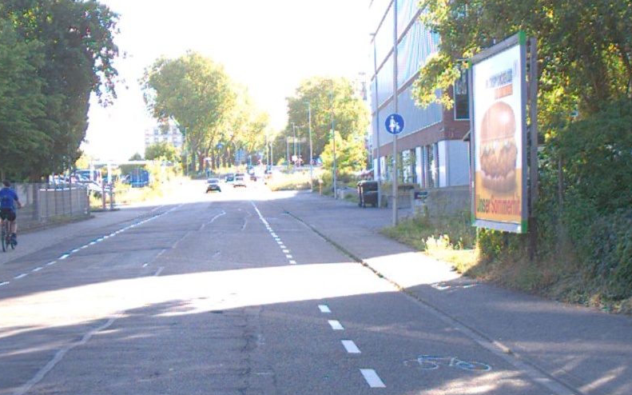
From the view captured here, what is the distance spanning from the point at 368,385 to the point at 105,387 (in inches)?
80.4

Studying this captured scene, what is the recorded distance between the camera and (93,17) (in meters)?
53.0

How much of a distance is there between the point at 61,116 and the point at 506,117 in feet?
100

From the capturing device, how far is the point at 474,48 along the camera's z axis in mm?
23289

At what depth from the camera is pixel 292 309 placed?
1670 centimetres

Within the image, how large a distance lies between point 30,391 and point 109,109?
47.7 m

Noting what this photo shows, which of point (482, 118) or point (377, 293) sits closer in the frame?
point (377, 293)

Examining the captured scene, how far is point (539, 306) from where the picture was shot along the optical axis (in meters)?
16.3

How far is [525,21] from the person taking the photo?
20.3m

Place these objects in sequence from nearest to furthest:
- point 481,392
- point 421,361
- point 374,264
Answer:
point 481,392 → point 421,361 → point 374,264

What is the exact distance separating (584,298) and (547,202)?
3.22 m

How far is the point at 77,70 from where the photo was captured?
53860 millimetres

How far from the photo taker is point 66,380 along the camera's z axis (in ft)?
33.6

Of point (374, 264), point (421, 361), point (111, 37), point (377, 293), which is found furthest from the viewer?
point (111, 37)

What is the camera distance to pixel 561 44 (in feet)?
65.7

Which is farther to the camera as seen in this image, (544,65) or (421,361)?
(544,65)

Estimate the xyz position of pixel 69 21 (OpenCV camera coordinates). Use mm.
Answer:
(-10179, -6885, 52707)

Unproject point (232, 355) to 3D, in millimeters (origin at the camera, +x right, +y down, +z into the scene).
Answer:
(-767, 1382, 11876)

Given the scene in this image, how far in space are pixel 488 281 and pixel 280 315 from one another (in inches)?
246

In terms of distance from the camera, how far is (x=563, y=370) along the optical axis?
36.6 ft

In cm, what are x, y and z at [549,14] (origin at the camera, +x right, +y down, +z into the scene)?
(386, -289, 2148)

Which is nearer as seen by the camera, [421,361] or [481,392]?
[481,392]

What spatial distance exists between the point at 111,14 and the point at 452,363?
43.2 metres
